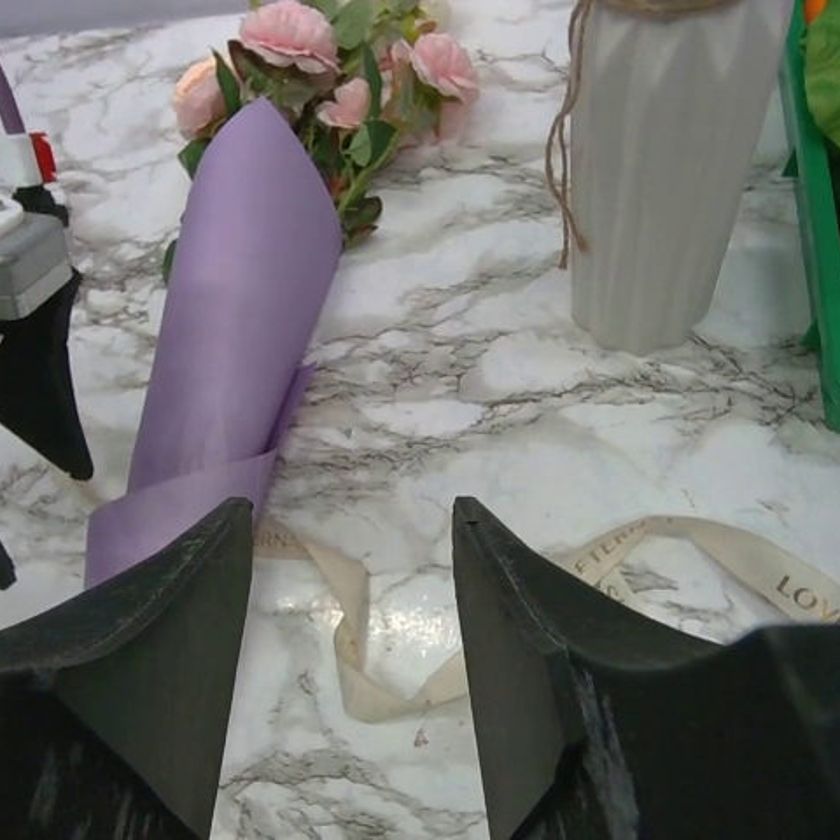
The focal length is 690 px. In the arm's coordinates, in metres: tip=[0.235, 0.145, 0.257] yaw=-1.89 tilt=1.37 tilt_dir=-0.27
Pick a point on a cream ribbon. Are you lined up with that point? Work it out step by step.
Cream ribbon: at (368, 695)
Where the gripper would land if lowered straight down: (482, 674)
Gap right in the image ≈ -0.062 m
Gap up in the image ≈ -0.008 m
Image right, in the arm's axes = (cos(yaw), sin(yaw)) = (cos(-1.89), sin(-1.89)) = (-0.314, -0.949)
Image up, in the arm's axes = (-sin(yaw), cos(yaw)) = (0.949, -0.314)
Move = gap right × image right + gap up × image up = -0.062 × (-0.314, -0.949) + (-0.008) × (0.949, -0.314) = (0.012, 0.061) m
New position = tip + move = (0.235, 0.145) + (0.012, 0.061) = (0.247, 0.206) m
Distance to move = √(0.012² + 0.061²) = 0.062 m
Lined up (within 0.02 m)? 0.062 ≥ 0.02, so no
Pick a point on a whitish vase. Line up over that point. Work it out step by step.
Whitish vase: at (662, 158)
Where the gripper would land if lowered straight down: (482, 674)
Gap right in the image ≈ 0.108 m
Gap up in the image ≈ 0.174 m
Image right, in the arm's axes = (cos(yaw), sin(yaw)) = (cos(-1.89), sin(-1.89)) = (-0.314, -0.949)
Image up, in the arm's axes = (-sin(yaw), cos(yaw)) = (0.949, -0.314)
Move = gap right × image right + gap up × image up = 0.108 × (-0.314, -0.949) + 0.174 × (0.949, -0.314) = (0.131, -0.157) m
New position = tip + move = (0.235, 0.145) + (0.131, -0.157) = (0.366, -0.012) m
Distance to move = √(0.131² + (-0.157)²) = 0.204 m
Already lined up (within 0.02 m)? 0.204 ≥ 0.02, so no
